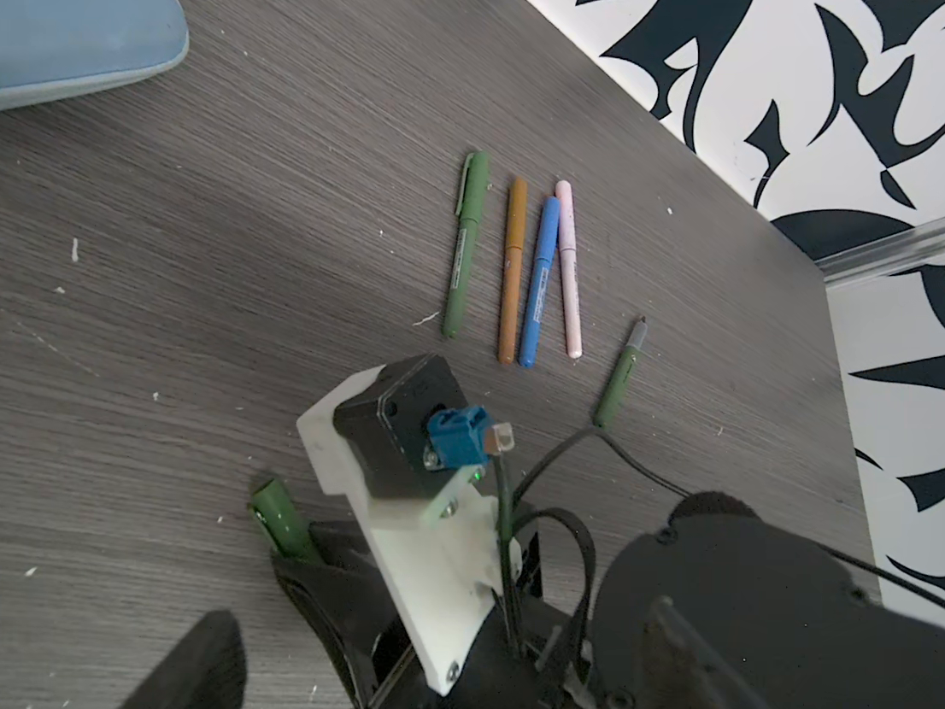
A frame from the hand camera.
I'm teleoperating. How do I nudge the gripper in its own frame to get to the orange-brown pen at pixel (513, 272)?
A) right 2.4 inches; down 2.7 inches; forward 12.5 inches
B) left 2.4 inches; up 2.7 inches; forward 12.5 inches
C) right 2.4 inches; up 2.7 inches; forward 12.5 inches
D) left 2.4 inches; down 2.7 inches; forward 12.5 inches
A)
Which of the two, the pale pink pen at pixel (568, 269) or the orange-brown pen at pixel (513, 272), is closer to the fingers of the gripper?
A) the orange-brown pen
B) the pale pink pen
A)
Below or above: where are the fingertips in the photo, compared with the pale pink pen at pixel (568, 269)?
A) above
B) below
B)
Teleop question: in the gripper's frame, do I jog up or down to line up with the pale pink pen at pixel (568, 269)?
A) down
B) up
A)
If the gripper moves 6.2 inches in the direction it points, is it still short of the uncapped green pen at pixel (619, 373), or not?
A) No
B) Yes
B)
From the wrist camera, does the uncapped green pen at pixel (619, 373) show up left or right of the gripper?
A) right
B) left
A)
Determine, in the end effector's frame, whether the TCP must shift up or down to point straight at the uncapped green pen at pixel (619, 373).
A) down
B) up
A)
